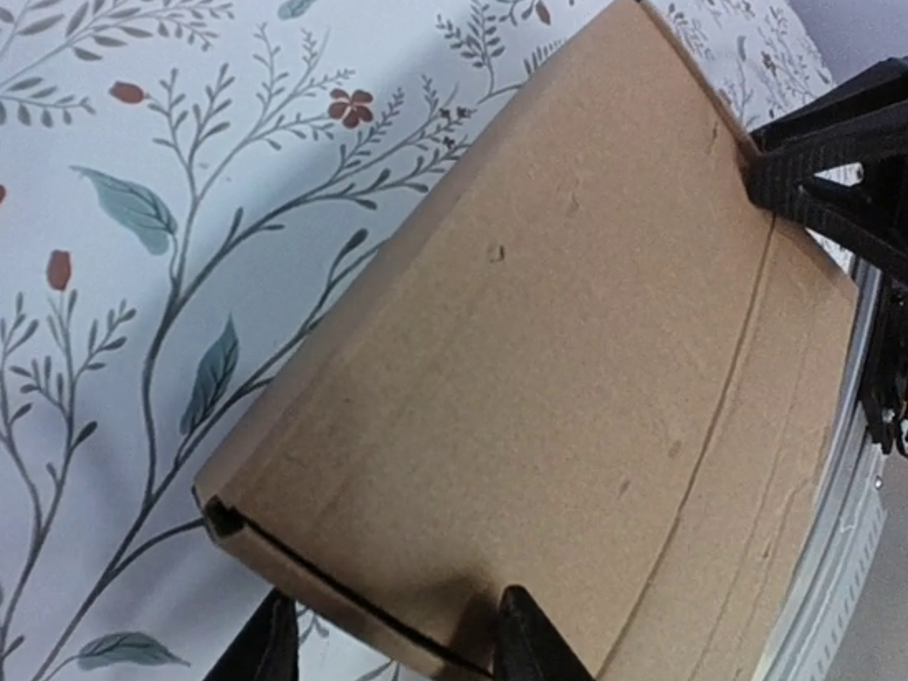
Compute the depth of the sheet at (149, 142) in camera coordinates.
Answer:
around 0.128 m
Up or down in the image to point at the cardboard box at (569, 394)?
Answer:
up
What's the planar correction from the current tool axis to the sheet?
Answer:
left by 0.063 m, up by 0.074 m
Along the gripper's forward direction, how far do the fingertips have left to the cardboard box?
Answer:
around 0.030 m
Should the jaws be shifted right to match up with the cardboard box?
Answer:
yep
